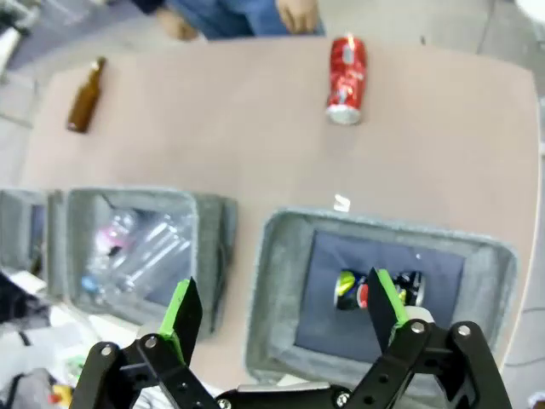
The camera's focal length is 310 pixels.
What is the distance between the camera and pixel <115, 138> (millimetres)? About 575mm from the camera.
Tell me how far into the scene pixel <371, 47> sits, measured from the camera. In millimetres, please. Around 422mm.
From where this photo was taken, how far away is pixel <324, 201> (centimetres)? Close to 42.1cm.
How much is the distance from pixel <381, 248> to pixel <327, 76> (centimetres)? 26.8cm
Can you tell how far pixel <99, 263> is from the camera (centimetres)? Roughly 47.4cm from the viewpoint.
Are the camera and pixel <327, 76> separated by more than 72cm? no
